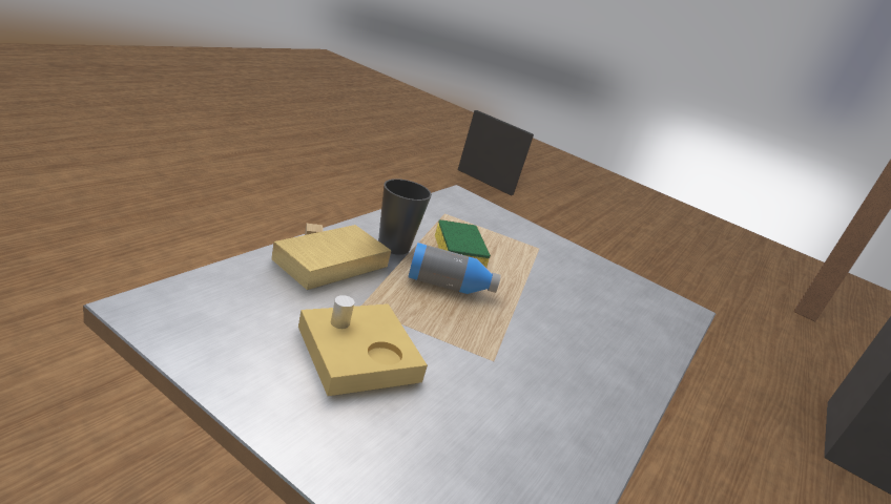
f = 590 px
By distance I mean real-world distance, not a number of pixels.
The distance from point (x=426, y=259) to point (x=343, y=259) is 5 in.
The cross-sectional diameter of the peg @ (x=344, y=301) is 1 in.
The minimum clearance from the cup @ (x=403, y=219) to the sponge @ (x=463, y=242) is 2 in.
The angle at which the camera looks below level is 27°.
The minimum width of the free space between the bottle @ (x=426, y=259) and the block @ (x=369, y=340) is 4 in.
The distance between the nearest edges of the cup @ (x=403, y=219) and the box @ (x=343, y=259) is 1 in.
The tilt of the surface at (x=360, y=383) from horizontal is 90°.
